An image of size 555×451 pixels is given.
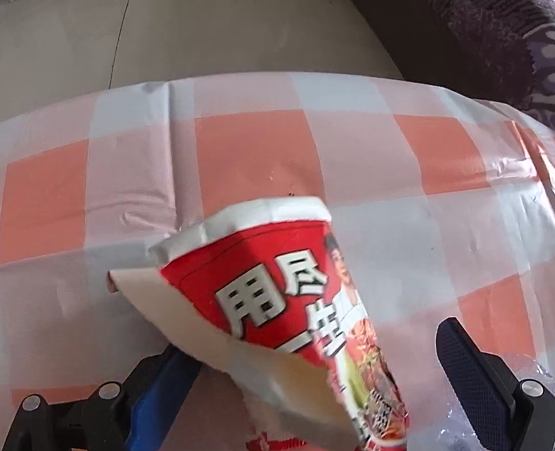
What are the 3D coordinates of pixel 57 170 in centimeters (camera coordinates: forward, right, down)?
(12.7, -11.1, -2.8)

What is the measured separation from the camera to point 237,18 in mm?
592

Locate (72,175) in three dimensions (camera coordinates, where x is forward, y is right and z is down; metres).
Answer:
(0.128, -0.100, -0.025)

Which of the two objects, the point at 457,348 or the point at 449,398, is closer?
the point at 457,348

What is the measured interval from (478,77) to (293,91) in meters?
0.410

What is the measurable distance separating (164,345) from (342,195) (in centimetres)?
10.3

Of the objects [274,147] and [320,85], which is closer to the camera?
[274,147]

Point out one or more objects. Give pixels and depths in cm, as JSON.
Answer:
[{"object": "torn red paper cup", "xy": [287, 327], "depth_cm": 7.0}]

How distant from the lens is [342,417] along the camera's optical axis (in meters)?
0.063

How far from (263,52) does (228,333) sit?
0.609 metres

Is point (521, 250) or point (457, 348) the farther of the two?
point (521, 250)

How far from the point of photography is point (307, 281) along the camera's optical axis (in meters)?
0.077

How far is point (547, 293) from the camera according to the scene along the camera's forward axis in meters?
0.146

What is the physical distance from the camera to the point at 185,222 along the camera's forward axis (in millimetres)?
130

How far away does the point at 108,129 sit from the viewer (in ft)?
0.457

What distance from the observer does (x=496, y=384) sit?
0.062 metres

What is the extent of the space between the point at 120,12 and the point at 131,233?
74.7 centimetres

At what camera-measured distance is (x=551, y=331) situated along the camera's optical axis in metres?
0.137
